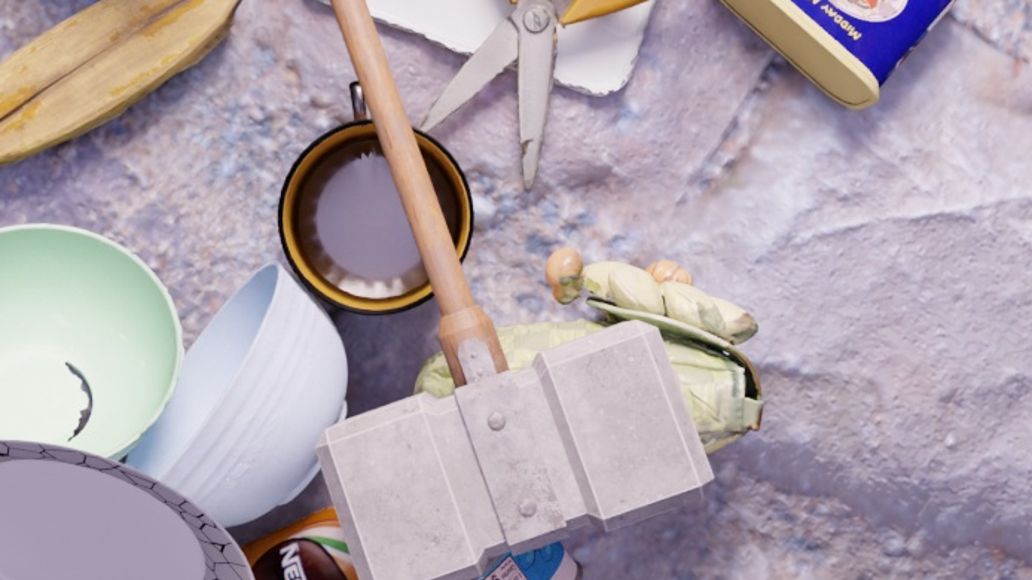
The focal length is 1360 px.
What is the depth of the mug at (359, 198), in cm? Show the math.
Edges: (431, 137), (313, 295)
Real span ≈ 10.8 cm
Span in the image = sqrt((431 - 313)^2 + (295 - 137)^2) = 197 px
Depth = focal length * real span / span in the image = 1360 * 10.8 / 197 = 74.6 cm
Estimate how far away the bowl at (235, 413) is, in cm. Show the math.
Edges: (320, 306), (193, 502)
Real span ≈ 12.4 cm
Span in the image = sqrt((320 - 193)^2 + (502 - 306)^2) = 234 px
Depth = focal length * real span / span in the image = 1360 * 12.4 / 234 = 72.1 cm
